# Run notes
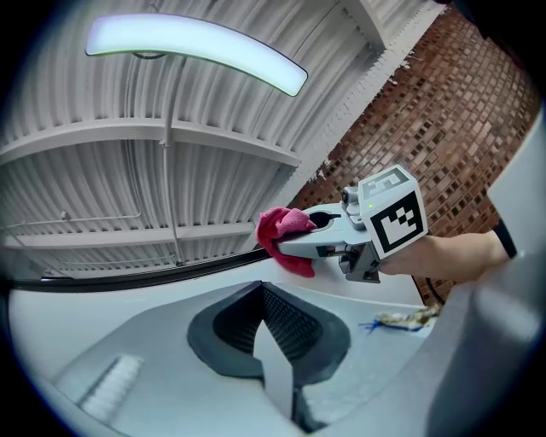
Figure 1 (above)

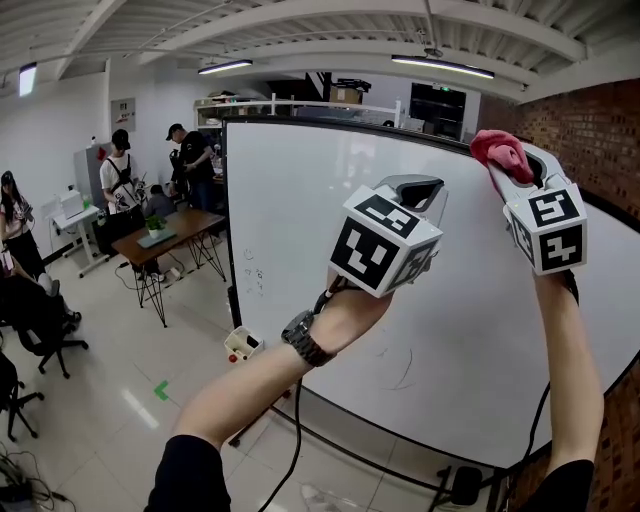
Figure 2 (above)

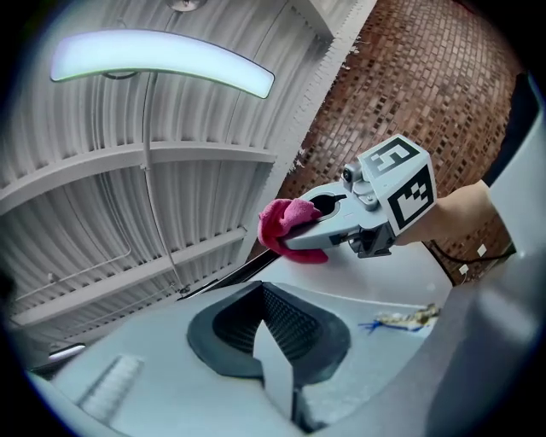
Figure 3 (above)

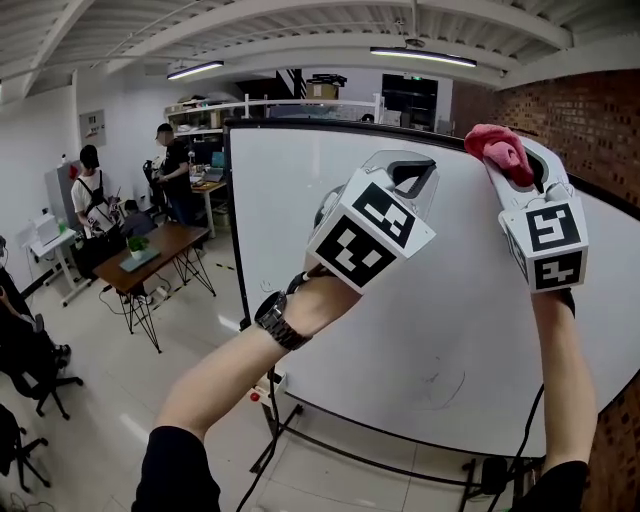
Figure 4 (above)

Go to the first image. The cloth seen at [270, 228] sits 6.5 inches from the camera.
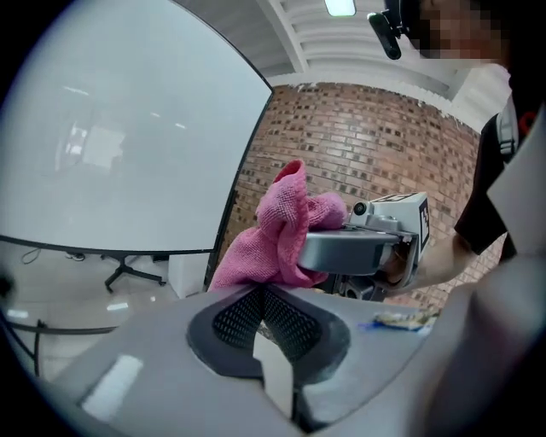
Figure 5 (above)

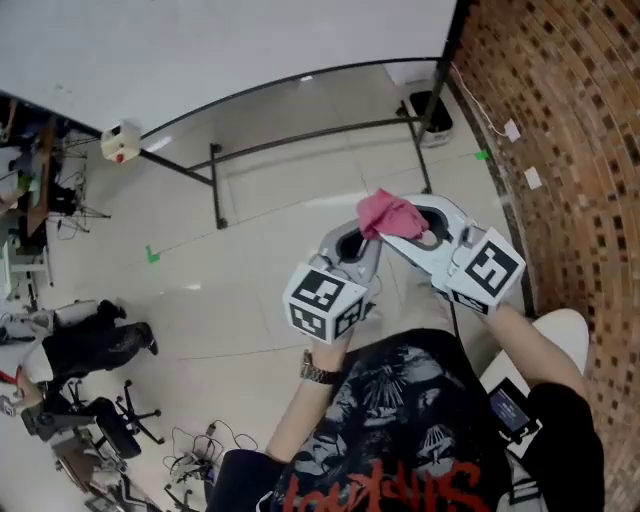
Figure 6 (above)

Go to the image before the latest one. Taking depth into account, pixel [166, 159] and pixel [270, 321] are 19.5 inches apart.
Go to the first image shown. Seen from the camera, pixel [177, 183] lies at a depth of 43.4 inches.
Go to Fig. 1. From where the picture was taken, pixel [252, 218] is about 88.5 inches away.
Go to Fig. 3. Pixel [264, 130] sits 48.9 inches from the camera.
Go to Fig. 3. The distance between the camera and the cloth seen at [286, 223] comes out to 5.7 inches.
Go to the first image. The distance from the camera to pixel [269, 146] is 44.3 inches.
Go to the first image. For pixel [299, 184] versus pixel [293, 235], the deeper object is pixel [299, 184].
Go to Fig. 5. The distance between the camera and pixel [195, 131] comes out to 13.8 inches.
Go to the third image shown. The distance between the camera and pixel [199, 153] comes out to 32.6 inches.
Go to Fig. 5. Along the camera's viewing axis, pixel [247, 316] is 3.4 inches out.
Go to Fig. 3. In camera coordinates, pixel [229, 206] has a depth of 67.9 inches.
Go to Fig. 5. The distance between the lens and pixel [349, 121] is 27.6 inches.
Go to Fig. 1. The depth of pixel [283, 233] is 6.4 inches.
